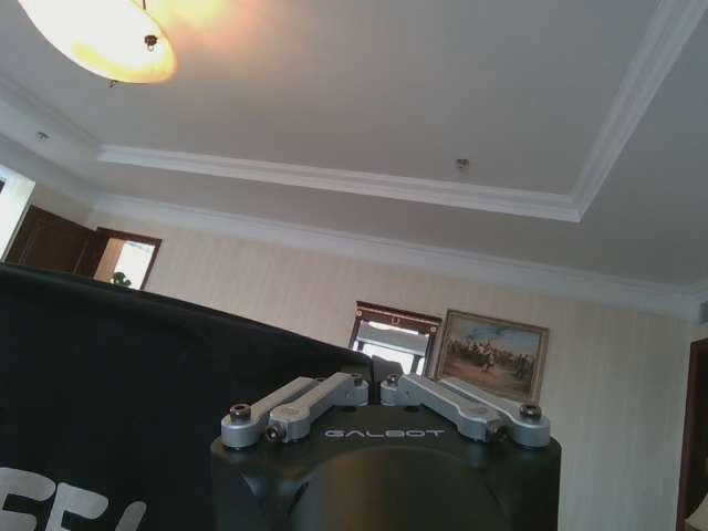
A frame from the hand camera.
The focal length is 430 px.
What's the depth of the point at <649, 48> in this frame? Measure in meters.
1.48 m
Tell me which of the point at <180, 115> and the point at <555, 356> is more distant from the lens.
the point at <555, 356>
please estimate depth for the point at <511, 199>
Measure in meters.
2.72 m
the point at <199, 41> further than 0.9 m from cam
Return a boolean.
true
